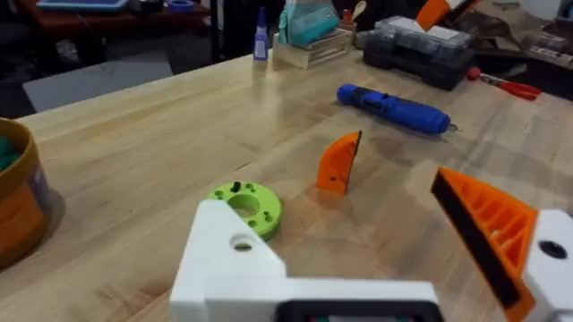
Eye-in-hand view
Distance from camera: which is greater, the spot at pixel (197, 190) or the spot at pixel (315, 168)? Reply in plain English. My answer is the spot at pixel (315, 168).
Estimate the distance from the camera to the spot at pixel (434, 62). Reply in plain English. The depth is 31.0 inches.
Camera-to-spot at pixel (144, 101) range? Reply in plain English. Somewhere near 21.9 inches.
For this image, determine the depth of the spot at pixel (548, 141). Reply in plain English. About 26.0 inches from the camera.
Find the distance between the spot at pixel (148, 307) and the camera. Reply in plain English. 11.2 inches from the camera.
At what distance from the camera does the spot at pixel (308, 85) appear? Reply in plain English. 27.9 inches, roughly.
